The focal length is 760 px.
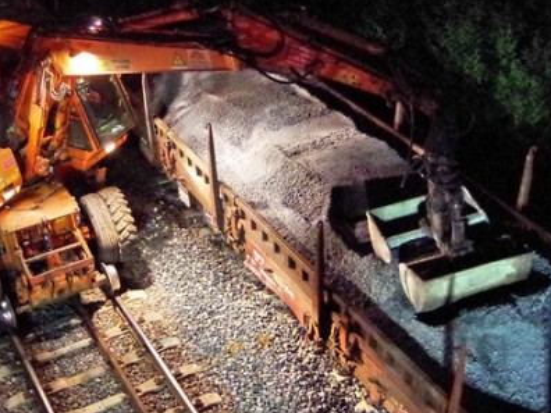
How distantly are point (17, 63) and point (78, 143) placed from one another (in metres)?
1.85

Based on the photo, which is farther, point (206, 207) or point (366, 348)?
point (206, 207)

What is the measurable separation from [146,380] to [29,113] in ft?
12.4

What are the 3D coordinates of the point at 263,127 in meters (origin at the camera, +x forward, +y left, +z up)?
(12.06, 0.19, 1.27)

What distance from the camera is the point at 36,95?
31.8 feet

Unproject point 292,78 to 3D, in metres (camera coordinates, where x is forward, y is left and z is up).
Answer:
(8.82, -0.20, 1.49)

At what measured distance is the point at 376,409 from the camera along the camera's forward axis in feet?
29.6

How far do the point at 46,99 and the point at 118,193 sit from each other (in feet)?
7.06

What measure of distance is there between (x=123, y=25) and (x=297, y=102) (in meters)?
4.15

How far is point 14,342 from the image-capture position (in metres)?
9.96

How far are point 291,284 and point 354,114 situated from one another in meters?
5.31

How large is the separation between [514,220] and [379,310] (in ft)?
7.99

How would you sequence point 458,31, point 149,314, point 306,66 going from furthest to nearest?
point 458,31
point 149,314
point 306,66

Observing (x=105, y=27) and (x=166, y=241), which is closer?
(x=105, y=27)

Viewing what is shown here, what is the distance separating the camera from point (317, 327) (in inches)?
365

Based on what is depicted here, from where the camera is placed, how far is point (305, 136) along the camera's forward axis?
1178 centimetres

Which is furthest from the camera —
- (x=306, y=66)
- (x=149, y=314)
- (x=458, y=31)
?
(x=458, y=31)

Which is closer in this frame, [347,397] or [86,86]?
[347,397]

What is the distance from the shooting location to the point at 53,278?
10.3 metres

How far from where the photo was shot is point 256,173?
11.3 m

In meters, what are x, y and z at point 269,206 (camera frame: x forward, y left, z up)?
(10.72, 0.09, 0.00)

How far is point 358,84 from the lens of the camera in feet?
26.0

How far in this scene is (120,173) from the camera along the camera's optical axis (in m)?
13.6
